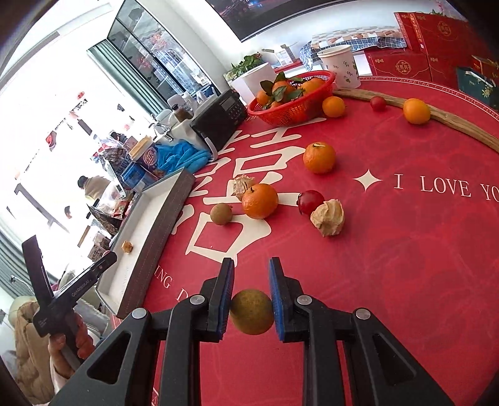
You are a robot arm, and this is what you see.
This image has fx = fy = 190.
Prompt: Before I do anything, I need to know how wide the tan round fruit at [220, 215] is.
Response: Best guess: 2.6 cm.

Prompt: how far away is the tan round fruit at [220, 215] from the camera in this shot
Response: Around 21.6 cm.

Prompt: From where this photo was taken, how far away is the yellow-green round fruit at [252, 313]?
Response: The depth is 9.2 cm.

